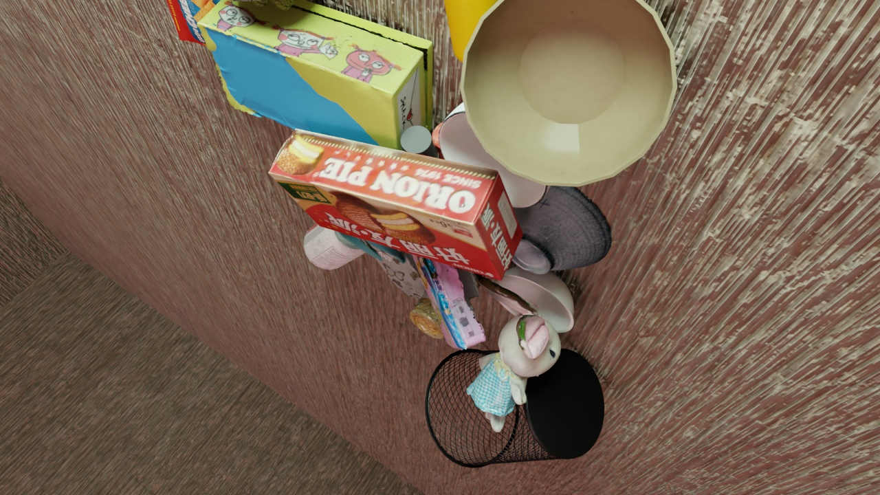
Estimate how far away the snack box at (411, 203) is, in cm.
62.8
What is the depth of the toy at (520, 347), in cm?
76.5
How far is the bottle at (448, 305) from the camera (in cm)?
84.8
